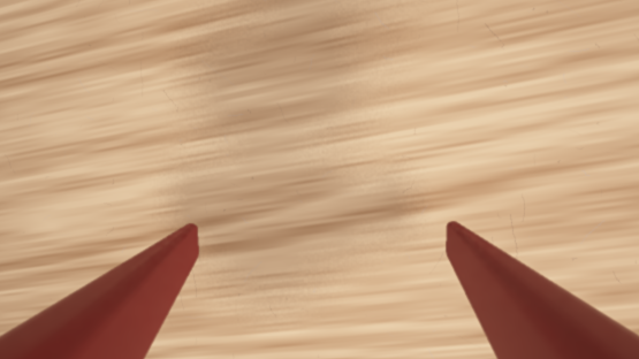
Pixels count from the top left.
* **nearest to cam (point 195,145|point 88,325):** point 88,325
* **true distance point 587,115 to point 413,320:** 13.1 cm
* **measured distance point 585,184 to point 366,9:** 13.5 cm
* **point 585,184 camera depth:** 27.8 cm
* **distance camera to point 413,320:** 30.3 cm
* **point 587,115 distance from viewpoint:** 27.6 cm
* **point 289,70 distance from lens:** 30.9 cm
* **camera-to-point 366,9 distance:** 29.7 cm
